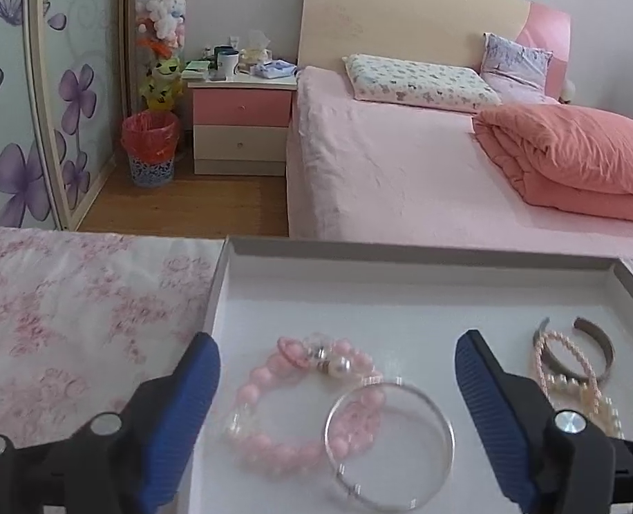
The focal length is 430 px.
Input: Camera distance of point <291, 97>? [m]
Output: ~1.710 m.
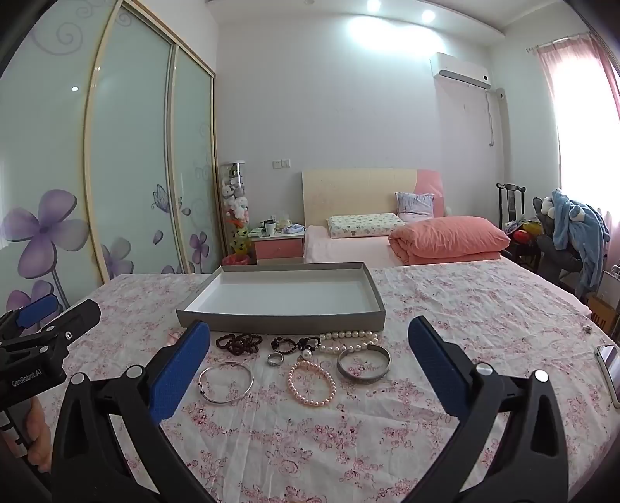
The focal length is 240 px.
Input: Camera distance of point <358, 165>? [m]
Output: ~2.241 m.
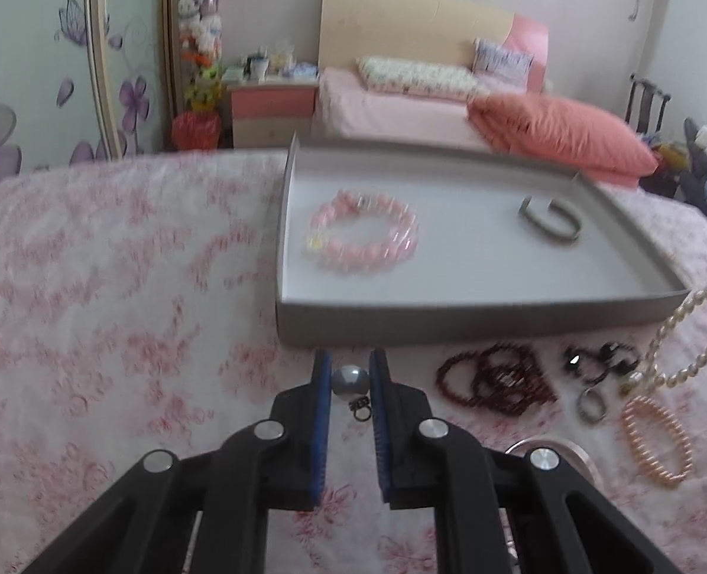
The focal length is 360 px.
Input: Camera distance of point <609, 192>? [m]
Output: ~0.403 m.
